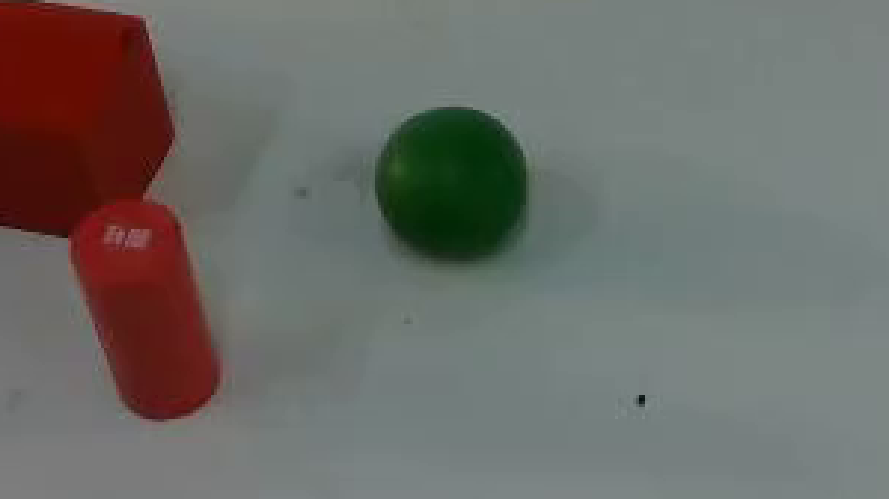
Operator: Rotate the picture 270 degrees clockwise. Does the red block seen at x=52, y=123 end up above or below the green ball?
Robot: Below
Operator: In standard image coordinates, is the x value of the red block seen at x=52, y=123 greater than half the image width?
Robot: No
